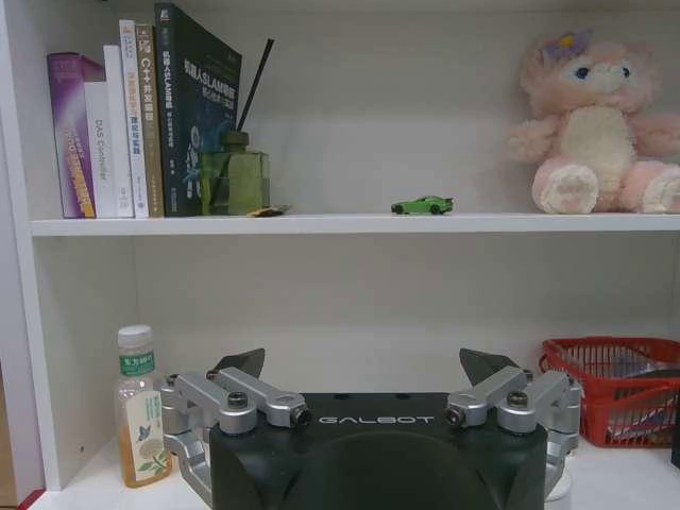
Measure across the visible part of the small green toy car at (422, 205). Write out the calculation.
True size ≈ 7.6 cm
Opposite edges: (393, 205), (452, 205)
Apparent size = 452 - 393 = 59 px
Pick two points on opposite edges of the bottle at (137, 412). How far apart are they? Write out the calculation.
True size ≈ 20.5 cm
Opposite edges: (125, 327), (148, 483)
Apparent size = √((148 - 125)² + (483 - 327)²) = 158 px
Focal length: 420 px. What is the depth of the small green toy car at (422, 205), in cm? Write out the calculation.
Distance = focal length · true size / apparent size = 420 · 7.6 / 59 = 54.1 cm
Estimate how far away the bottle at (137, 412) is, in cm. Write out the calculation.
Distance = focal length · true size / apparent size = 420 · 20.5 / 158 = 54.5 cm
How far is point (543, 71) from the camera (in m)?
0.630
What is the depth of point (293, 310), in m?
0.742
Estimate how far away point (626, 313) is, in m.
0.750
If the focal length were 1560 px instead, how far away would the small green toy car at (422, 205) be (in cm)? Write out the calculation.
Distance = focal length · true size / apparent size = 1560 · 7.6 / 59 = 200.9 cm
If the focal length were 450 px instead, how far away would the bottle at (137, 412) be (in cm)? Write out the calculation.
Distance = focal length · true size / apparent size = 450 · 20.5 / 158 = 58.4 cm
